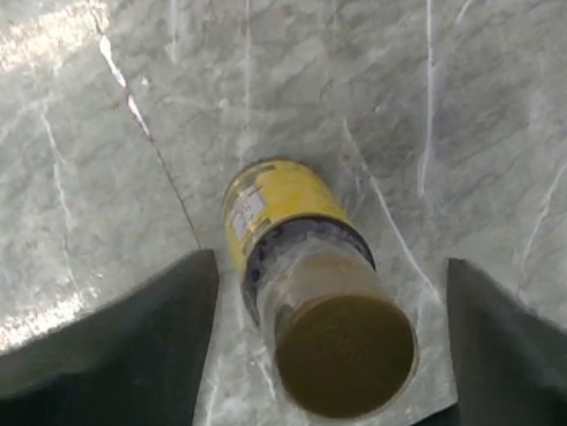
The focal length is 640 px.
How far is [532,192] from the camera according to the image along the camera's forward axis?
0.286m

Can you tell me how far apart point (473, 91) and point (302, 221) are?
0.466 ft

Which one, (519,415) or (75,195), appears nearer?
(519,415)

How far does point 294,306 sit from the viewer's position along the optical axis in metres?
0.128

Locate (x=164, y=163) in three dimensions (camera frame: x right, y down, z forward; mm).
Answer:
(-48, -20, 265)

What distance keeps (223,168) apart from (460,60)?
0.369ft

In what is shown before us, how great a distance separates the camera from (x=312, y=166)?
0.893ft

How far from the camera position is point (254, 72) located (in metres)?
0.261

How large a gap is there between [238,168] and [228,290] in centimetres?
5.3

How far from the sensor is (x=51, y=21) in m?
0.249

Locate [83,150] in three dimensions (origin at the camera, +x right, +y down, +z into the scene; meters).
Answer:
(-0.078, -0.025, 0.261)

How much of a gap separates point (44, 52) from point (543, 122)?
213mm

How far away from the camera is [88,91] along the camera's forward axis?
0.841 feet

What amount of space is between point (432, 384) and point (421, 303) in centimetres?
4.2

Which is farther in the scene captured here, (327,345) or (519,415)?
(327,345)

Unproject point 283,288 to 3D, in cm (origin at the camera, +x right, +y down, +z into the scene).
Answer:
(0.0, 1.6, 13.8)

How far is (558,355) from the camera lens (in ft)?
0.279

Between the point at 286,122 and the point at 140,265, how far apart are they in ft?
0.279

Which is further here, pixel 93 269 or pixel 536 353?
pixel 93 269

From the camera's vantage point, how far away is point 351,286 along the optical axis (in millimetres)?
129

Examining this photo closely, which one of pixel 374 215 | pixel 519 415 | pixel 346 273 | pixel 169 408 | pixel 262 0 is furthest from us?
pixel 374 215

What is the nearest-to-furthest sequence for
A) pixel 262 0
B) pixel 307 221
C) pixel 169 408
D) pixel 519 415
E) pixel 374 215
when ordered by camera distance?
1. pixel 519 415
2. pixel 169 408
3. pixel 307 221
4. pixel 262 0
5. pixel 374 215

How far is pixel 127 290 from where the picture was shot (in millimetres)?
274
